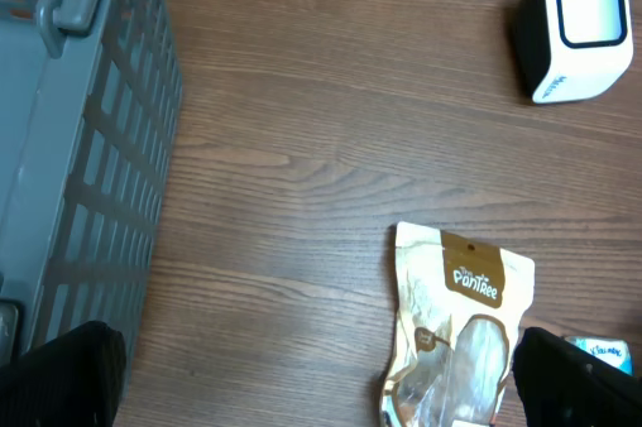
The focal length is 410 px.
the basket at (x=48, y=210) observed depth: 5.8 in
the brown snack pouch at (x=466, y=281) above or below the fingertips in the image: above
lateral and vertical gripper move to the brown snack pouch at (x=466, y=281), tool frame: right by 5.4 in / down by 6.2 in
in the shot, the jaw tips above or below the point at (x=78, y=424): above
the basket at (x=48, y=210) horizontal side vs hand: left
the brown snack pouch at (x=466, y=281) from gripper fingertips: 12.2 in
